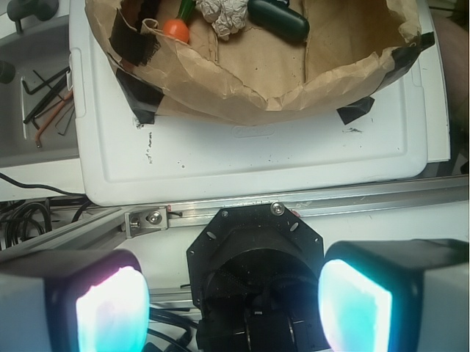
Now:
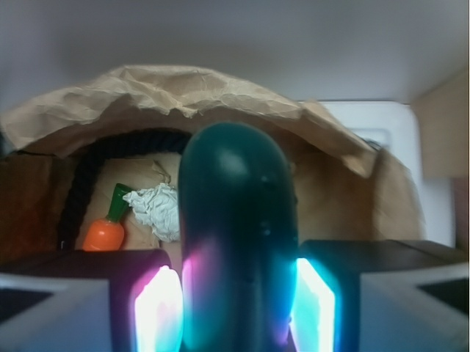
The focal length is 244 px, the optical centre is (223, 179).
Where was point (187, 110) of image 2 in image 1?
out of view
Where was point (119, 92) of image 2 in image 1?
out of view
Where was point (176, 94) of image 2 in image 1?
out of view
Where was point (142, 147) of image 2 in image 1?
out of view
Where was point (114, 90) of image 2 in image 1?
out of view
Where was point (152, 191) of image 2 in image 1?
out of view
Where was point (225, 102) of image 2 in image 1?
out of view
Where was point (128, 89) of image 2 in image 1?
out of view
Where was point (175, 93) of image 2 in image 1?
out of view
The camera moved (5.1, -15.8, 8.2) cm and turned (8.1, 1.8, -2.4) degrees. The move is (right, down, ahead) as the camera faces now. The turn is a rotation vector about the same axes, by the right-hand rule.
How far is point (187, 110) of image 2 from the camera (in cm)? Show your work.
Same point in image 1: out of view, so can't triangulate
Estimated depth: about 12.7 cm
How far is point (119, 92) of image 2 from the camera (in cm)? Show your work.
Same point in image 1: out of view, so can't triangulate
Estimated depth: about 11.2 cm
